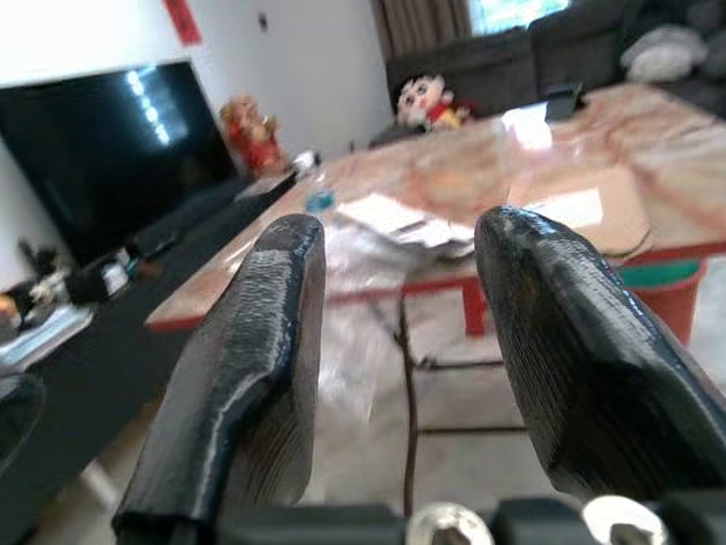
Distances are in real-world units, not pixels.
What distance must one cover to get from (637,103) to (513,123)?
250 mm

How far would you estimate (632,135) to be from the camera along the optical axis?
2.498 feet

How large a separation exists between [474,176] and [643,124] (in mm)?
294

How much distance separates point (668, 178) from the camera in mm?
577

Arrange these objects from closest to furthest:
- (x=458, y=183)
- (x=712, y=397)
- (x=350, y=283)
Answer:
(x=712, y=397), (x=350, y=283), (x=458, y=183)

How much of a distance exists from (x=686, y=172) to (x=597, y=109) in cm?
44.9

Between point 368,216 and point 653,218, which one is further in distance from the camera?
point 368,216

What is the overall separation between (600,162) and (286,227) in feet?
2.401

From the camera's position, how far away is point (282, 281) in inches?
2.58

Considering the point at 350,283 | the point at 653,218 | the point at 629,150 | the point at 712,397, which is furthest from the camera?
the point at 629,150

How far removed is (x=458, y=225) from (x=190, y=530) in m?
0.626

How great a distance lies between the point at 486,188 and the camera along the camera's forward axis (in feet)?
2.450

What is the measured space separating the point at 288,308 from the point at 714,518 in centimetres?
5.3

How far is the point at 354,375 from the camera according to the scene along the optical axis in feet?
1.695

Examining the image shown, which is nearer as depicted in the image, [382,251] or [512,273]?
[512,273]

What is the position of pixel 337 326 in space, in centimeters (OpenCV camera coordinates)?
(-3.0, 6.2, 55.4)

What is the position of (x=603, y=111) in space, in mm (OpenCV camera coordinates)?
(479, -320, 935)

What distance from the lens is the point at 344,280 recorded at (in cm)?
60.5

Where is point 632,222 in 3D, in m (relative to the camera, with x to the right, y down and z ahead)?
(0.283, -0.053, 0.495)

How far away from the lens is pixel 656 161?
0.639 metres

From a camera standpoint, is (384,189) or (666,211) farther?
(384,189)

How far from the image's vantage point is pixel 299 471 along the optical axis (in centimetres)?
6.9

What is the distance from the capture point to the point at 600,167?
2.226 ft
